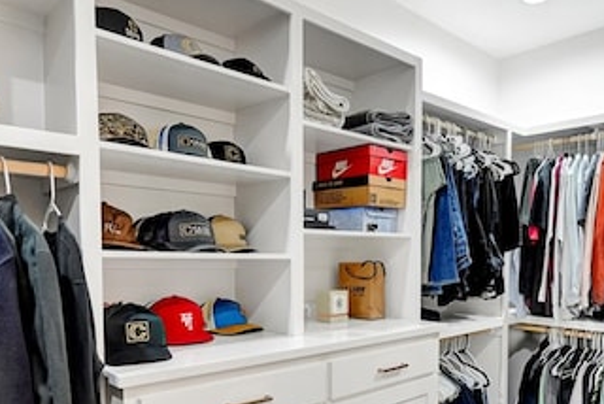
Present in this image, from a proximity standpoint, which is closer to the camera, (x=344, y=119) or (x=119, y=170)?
(x=119, y=170)

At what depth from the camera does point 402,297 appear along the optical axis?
2181mm

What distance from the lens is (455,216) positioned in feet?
7.44

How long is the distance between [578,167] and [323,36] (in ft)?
4.51

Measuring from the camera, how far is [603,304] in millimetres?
2255

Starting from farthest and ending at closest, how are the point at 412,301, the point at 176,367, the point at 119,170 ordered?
the point at 412,301 → the point at 119,170 → the point at 176,367

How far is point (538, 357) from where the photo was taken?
2527 mm

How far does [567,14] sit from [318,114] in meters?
1.63

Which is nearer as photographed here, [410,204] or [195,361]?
[195,361]

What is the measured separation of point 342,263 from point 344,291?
0.70ft

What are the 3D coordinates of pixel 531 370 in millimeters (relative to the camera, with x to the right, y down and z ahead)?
(1197, 876, 2501)

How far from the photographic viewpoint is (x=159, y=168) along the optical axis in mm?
1770

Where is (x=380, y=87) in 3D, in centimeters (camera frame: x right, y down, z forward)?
(36, -49, 237)

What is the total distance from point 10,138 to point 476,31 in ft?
8.11

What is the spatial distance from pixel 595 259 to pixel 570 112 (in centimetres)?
104

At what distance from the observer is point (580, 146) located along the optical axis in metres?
2.72

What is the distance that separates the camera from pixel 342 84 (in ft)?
8.13

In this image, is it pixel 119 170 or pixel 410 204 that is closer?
pixel 119 170

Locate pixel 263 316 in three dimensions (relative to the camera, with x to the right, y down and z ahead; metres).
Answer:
(-0.13, 0.42, 1.90)

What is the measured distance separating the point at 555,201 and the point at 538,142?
0.49 metres

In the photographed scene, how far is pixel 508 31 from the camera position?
296 centimetres

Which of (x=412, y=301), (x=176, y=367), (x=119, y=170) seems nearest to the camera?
(x=176, y=367)

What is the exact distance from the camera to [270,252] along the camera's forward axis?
1.87 m
